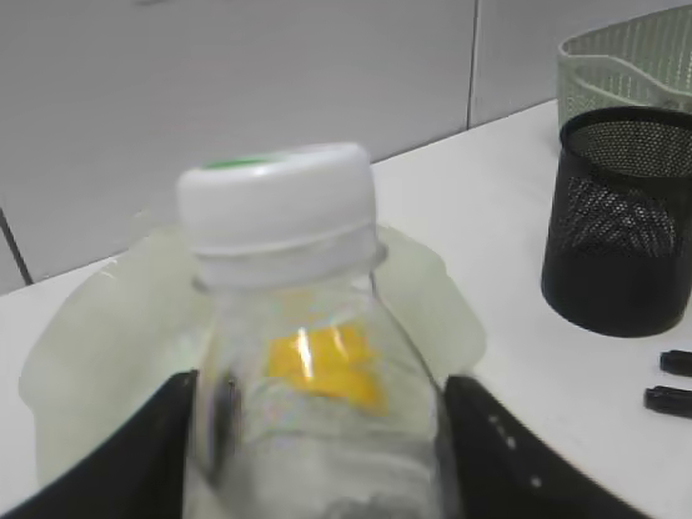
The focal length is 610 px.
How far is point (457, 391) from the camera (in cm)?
10.8
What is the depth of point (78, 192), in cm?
41.7
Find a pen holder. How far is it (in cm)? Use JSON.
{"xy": [628, 220], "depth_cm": 29.8}
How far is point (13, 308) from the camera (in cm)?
40.8
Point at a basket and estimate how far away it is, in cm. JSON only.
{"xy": [667, 71], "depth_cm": 54.2}
